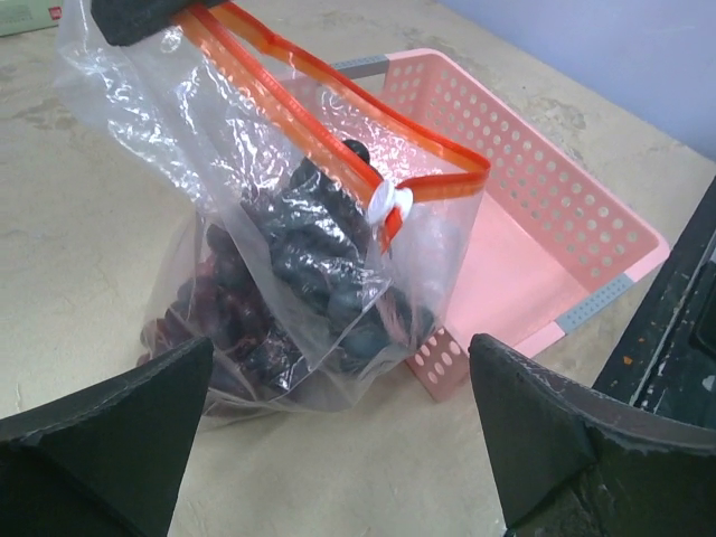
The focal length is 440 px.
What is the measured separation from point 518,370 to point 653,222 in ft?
1.551

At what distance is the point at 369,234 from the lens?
15.0 cm

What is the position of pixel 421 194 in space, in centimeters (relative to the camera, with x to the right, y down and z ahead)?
(2.3, -3.1, 17.5)

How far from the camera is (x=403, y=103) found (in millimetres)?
462

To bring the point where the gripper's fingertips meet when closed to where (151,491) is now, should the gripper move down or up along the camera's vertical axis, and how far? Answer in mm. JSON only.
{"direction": "down", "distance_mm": 28}

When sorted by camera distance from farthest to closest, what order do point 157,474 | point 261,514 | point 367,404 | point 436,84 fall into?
point 436,84
point 367,404
point 261,514
point 157,474

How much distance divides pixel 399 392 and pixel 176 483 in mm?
205

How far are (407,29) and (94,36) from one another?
575 mm

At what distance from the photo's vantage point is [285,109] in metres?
0.155

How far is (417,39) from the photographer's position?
24.74 inches

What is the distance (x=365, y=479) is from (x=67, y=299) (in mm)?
236

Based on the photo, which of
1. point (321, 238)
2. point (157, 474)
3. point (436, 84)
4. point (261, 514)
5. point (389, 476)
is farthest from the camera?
point (436, 84)

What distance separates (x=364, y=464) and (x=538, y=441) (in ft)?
0.662

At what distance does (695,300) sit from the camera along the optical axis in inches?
16.24

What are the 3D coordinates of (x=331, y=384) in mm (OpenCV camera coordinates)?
(-14, 50, 196)

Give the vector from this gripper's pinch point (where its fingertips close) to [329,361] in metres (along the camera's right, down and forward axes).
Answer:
(-0.006, 0.012, 0.031)

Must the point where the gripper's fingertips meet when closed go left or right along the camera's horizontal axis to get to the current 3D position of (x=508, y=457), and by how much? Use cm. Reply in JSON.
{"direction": "right", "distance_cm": 4.6}

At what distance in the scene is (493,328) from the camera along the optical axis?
0.351 m

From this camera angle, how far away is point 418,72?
441mm

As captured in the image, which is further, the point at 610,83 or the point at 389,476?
the point at 610,83

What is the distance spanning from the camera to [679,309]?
1.331ft

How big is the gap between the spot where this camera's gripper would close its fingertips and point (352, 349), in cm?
3.1

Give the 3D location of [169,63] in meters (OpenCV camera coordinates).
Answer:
(-0.072, -0.077, 0.159)

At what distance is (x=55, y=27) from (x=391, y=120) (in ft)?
1.553

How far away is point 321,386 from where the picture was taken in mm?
199

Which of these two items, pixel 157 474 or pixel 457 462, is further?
pixel 457 462
